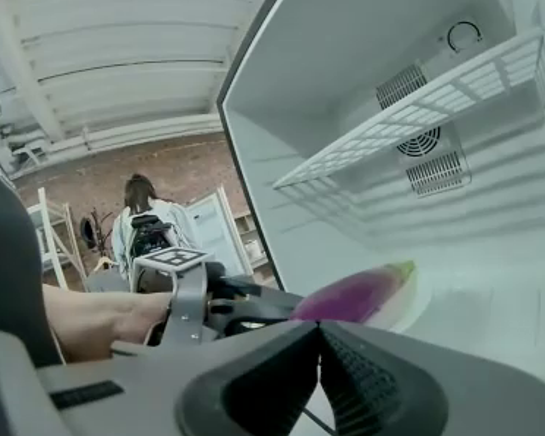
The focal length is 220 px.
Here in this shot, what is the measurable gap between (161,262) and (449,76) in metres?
0.297

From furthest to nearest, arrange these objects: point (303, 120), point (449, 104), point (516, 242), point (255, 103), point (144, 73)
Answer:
point (144, 73)
point (303, 120)
point (255, 103)
point (516, 242)
point (449, 104)

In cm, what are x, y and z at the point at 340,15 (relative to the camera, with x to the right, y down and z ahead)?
(6.5, -23.5, 19.3)

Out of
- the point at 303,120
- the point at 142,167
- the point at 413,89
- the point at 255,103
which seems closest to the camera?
the point at 413,89

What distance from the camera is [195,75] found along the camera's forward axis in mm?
2335

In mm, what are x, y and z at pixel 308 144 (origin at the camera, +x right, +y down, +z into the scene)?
(65, -141, 405)

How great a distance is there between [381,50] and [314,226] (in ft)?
1.002

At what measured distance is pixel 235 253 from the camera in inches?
76.39

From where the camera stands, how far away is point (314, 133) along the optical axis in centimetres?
41.2

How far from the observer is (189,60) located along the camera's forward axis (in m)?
2.085

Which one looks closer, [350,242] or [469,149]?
[469,149]

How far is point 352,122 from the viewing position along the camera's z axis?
0.383 meters

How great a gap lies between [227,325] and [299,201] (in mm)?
239

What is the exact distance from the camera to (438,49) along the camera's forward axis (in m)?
0.208

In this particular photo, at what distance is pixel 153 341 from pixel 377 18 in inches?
16.06

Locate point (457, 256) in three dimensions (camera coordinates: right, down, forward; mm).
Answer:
(289, 64, 271)

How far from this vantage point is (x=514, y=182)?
17.6 centimetres

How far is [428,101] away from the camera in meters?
0.147

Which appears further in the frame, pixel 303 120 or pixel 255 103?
pixel 303 120

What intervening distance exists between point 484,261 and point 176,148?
10.632ft

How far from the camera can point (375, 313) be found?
0.184m

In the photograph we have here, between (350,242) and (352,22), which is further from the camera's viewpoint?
(350,242)

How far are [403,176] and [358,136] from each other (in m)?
0.179
